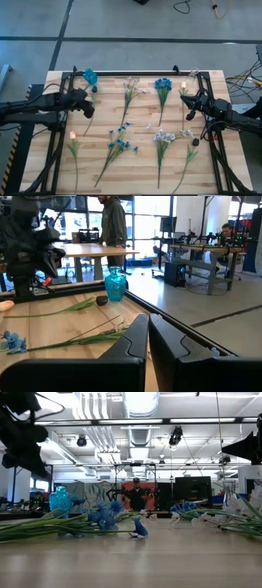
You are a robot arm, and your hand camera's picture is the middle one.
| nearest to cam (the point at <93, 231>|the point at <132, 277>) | point at <93, 231> |
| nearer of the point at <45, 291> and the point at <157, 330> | point at <157, 330> |
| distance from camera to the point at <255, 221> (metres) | 4.50 |
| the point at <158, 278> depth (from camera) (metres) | 4.37 |
